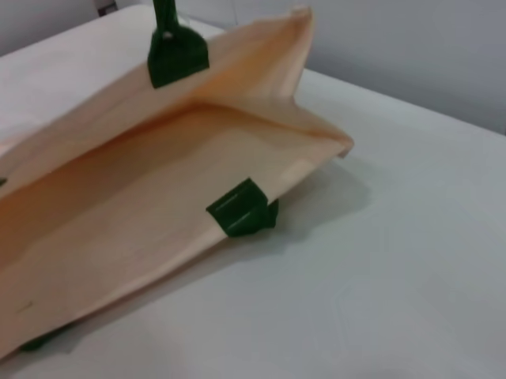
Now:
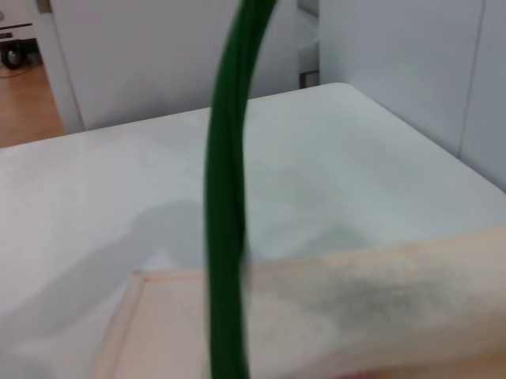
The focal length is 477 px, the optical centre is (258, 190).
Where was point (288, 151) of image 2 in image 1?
[95, 64]
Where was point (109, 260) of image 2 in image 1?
out of view
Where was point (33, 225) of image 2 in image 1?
out of view
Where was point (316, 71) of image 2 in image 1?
[113, 4]
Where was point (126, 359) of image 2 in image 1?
out of view
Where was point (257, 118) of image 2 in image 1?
[60, 47]
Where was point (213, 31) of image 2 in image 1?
out of view
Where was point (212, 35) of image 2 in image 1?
out of view
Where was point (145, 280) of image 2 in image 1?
out of view
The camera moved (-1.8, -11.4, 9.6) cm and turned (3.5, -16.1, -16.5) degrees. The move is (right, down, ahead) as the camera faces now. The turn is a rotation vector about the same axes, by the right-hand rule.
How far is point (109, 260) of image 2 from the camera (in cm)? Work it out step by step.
Match in image 1: out of view, so can't triangulate
Depth by eye ≈ 47.4 cm
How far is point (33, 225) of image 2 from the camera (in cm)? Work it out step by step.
Match in image 1: out of view, so can't triangulate
Depth by eye ≈ 53.9 cm
